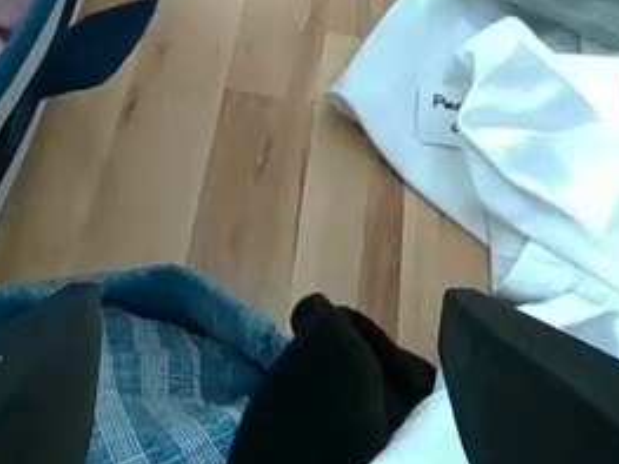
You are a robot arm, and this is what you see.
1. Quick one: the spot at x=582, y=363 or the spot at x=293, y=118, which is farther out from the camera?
spot at x=293, y=118
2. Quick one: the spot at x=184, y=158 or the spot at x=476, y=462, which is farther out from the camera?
spot at x=184, y=158
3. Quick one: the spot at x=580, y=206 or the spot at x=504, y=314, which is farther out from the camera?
spot at x=580, y=206
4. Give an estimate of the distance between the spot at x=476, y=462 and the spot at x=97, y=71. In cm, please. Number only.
19.9
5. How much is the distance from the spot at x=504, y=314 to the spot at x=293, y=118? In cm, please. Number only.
27.2
